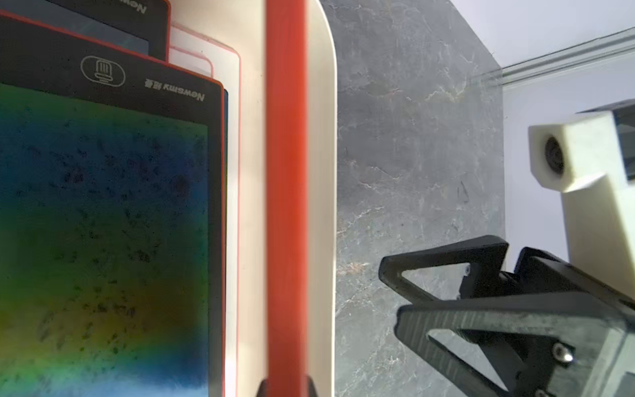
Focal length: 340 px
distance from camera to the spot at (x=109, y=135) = 159 mm
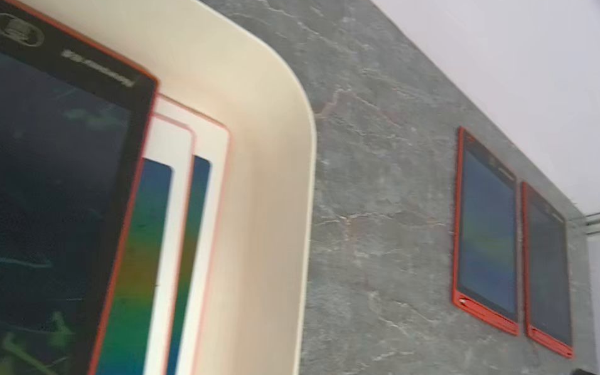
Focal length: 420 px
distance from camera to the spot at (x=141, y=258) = 246 mm
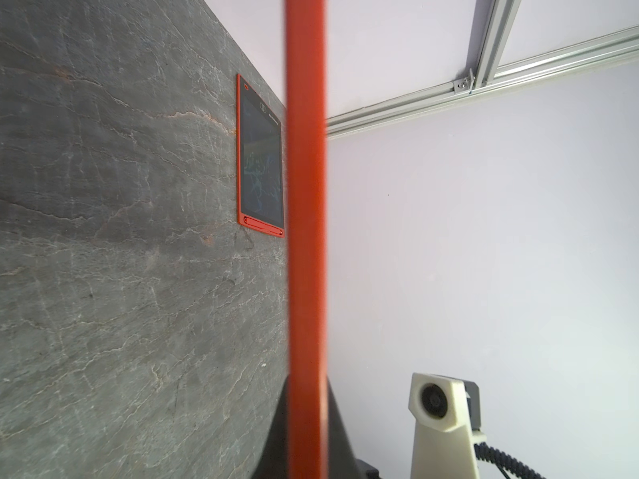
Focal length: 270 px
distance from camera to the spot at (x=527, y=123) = 566 mm
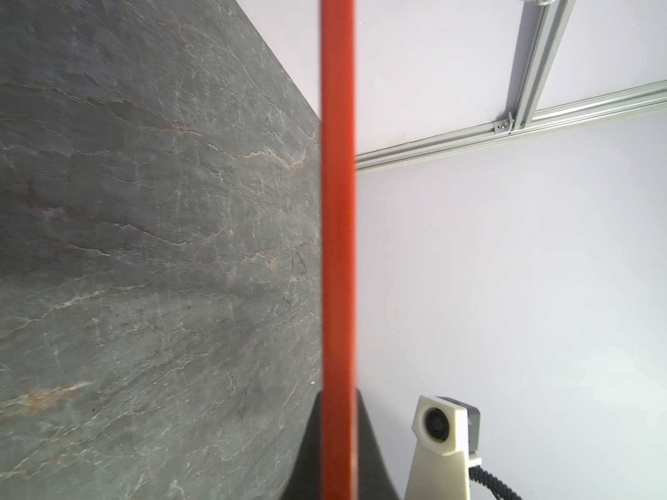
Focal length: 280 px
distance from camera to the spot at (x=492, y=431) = 578 mm
